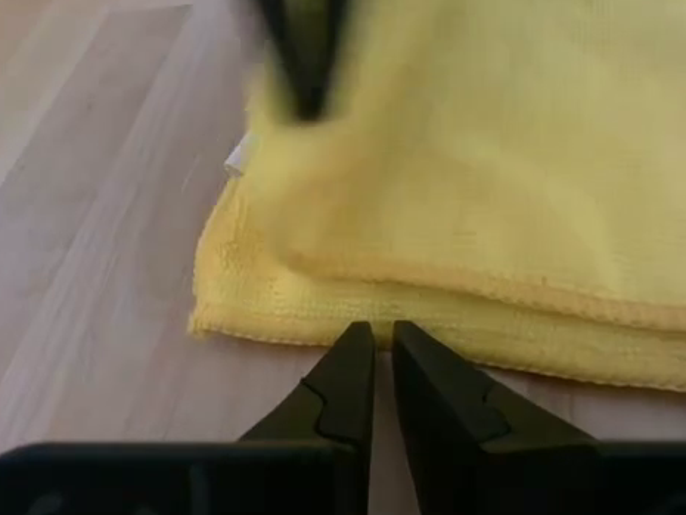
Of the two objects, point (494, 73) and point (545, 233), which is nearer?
point (545, 233)

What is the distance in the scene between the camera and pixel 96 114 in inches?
7.38

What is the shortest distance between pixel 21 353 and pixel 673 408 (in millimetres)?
167

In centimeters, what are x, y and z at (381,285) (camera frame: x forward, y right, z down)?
(11.7, 0.9, 0.7)

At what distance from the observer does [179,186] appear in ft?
0.516

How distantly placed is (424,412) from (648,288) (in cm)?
5.8

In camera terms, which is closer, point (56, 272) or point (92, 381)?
point (92, 381)

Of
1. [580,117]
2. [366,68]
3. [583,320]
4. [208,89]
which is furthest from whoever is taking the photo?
[208,89]

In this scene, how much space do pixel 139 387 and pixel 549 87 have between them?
139 mm

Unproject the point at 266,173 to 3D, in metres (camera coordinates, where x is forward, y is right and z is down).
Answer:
(0.138, -0.022, -0.024)

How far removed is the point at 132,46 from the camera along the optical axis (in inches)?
8.10

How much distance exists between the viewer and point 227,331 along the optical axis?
4.81 inches

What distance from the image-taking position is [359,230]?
123mm

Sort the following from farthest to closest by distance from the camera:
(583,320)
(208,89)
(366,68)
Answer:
(208,89) > (366,68) > (583,320)

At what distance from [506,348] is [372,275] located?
0.114ft

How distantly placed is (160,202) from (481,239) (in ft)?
0.336

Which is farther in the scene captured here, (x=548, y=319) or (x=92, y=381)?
(x=92, y=381)

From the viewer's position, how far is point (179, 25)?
0.672 feet

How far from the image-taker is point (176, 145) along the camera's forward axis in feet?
0.550

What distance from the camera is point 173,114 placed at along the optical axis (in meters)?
0.176

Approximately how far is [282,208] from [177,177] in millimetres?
50

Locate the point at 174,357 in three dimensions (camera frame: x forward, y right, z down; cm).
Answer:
(12.6, -4.5, 2.7)

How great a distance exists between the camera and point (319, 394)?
7.0 centimetres
